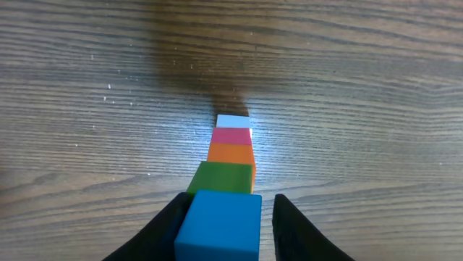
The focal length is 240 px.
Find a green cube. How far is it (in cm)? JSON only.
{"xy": [221, 177], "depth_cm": 10.5}
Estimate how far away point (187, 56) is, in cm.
17.4
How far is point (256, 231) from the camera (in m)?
0.07
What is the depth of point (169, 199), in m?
0.22
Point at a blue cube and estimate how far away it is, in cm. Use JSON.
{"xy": [219, 233], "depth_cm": 7.4}
